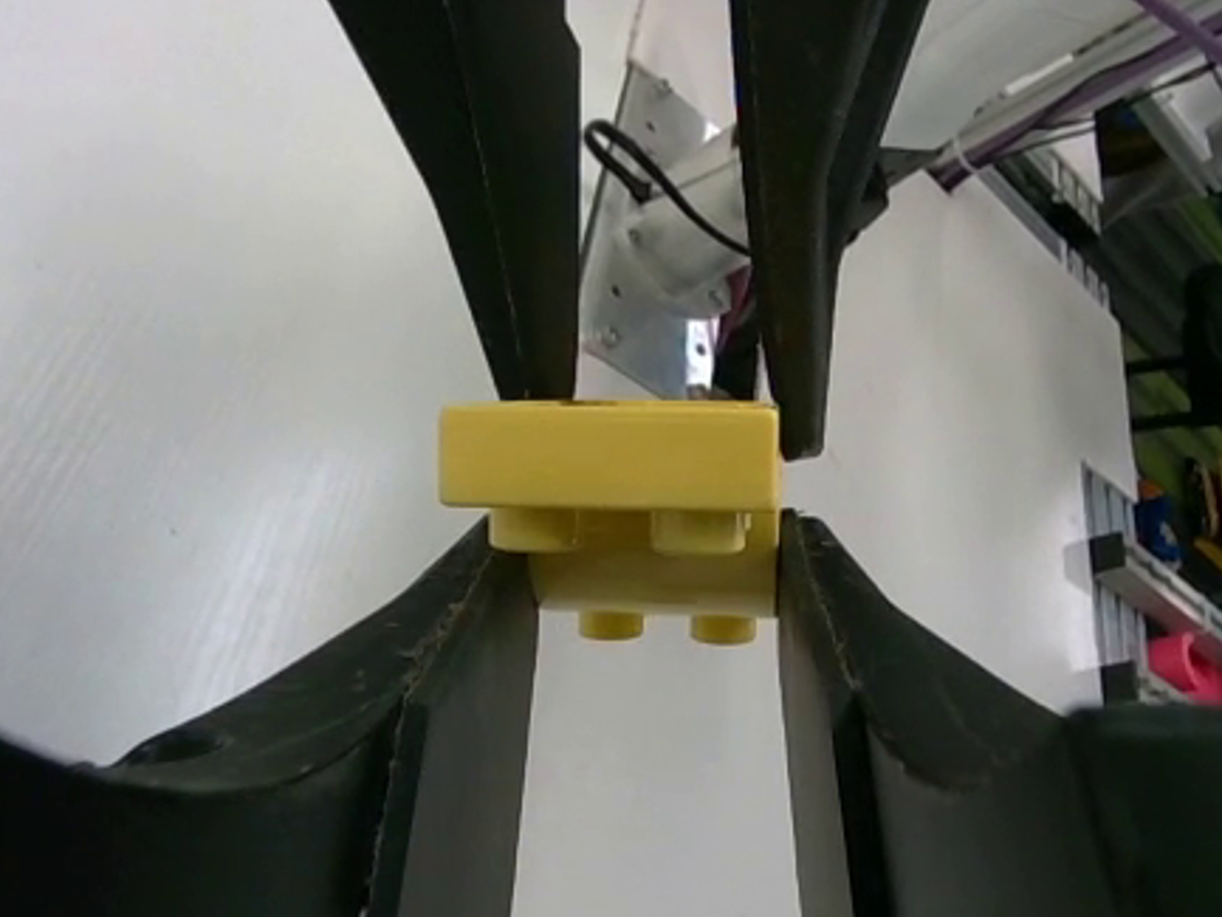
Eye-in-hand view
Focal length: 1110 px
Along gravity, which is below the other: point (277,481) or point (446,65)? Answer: Point (277,481).
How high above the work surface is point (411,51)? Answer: 27.9cm.
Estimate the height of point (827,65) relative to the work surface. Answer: 31.2cm.
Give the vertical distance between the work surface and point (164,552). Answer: 0.0cm.
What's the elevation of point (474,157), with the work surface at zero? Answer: 27.5cm.
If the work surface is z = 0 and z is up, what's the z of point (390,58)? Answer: 27.7cm.
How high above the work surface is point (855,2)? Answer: 31.8cm.
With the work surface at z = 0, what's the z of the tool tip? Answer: 26.1cm.
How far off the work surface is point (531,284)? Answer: 26.5cm.
